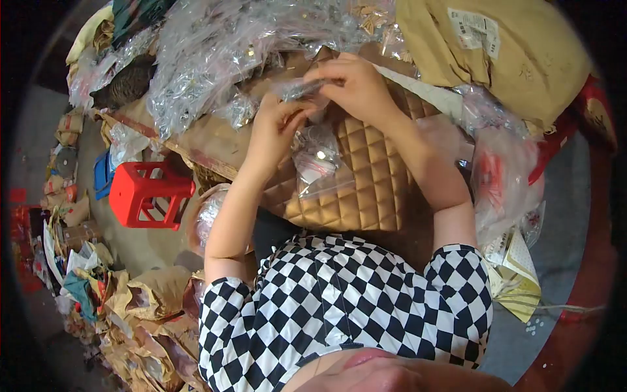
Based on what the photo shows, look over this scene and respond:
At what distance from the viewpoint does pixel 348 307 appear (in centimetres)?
24.2

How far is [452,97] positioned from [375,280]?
476 mm

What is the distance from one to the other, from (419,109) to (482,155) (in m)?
0.20

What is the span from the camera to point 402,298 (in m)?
0.23

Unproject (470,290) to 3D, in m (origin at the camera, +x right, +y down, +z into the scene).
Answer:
(0.196, 0.115, 0.183)

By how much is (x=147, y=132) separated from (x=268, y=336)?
721 millimetres

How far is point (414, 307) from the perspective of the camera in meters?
0.21

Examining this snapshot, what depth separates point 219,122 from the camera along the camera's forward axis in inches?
17.78

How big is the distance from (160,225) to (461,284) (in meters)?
1.52

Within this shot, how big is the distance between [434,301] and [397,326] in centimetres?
5.9

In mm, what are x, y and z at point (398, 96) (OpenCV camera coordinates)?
(189, -243, 395)

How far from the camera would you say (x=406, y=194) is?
0.41 meters

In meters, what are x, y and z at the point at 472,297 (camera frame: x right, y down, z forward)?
(0.194, 0.122, 0.173)

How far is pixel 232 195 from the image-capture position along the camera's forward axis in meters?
0.28

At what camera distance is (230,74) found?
369mm

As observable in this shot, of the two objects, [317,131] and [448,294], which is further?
[317,131]

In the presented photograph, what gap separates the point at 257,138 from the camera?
0.26 meters

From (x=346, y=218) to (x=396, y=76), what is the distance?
14.91 inches

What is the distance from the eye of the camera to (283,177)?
0.43 meters
